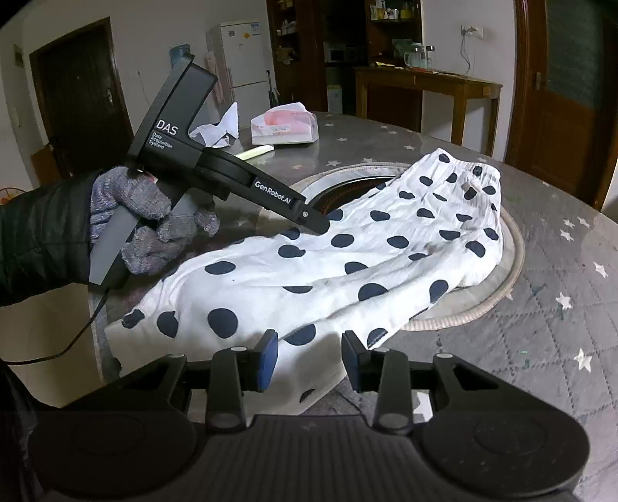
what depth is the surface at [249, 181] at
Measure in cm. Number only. 20.1
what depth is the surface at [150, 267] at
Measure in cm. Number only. 21.4
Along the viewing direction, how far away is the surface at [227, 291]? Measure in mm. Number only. 196
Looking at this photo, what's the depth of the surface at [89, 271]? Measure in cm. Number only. 19.3
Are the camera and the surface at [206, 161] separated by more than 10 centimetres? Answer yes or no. Yes.
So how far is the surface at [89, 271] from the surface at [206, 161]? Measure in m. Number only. 0.139
